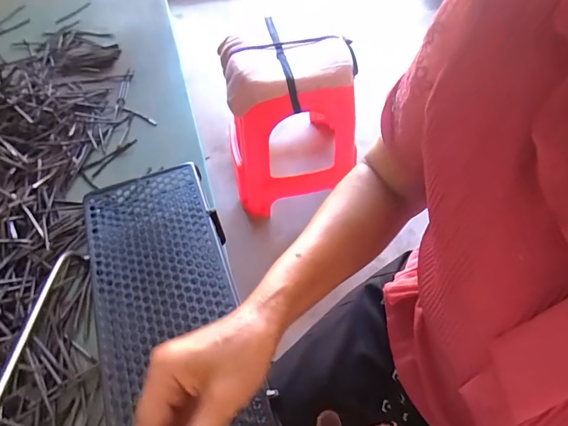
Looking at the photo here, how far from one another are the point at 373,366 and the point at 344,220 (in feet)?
0.689

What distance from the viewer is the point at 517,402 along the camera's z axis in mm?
249

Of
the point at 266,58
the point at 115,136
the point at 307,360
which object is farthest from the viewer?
the point at 266,58

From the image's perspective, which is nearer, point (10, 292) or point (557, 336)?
point (557, 336)

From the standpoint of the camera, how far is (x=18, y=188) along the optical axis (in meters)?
0.571

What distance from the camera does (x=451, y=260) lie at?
0.265m

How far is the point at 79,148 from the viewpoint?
2.090ft

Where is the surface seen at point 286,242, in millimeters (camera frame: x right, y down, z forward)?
(9, 96, 1293)

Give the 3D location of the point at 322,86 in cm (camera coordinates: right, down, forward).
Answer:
(9.8, -32.2, 99.2)

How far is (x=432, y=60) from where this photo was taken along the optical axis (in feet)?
0.841

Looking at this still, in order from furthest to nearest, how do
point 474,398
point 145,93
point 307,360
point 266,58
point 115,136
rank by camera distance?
point 266,58
point 145,93
point 115,136
point 307,360
point 474,398

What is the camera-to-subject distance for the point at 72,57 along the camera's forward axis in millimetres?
790

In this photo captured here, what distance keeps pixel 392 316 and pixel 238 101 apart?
28.10 inches

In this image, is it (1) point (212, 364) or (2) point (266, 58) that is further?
(2) point (266, 58)

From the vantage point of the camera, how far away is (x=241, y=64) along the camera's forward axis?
98.6 cm

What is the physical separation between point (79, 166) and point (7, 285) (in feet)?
0.678

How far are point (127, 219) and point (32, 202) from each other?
0.203 m

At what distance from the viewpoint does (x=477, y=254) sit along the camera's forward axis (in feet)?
0.821

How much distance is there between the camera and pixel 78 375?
443 millimetres

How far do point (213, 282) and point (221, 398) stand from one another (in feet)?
0.575

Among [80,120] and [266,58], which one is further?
[266,58]

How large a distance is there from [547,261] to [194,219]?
0.353 m

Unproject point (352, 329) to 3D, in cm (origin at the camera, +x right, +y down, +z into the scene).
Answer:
(8.6, 14.5, 48.7)
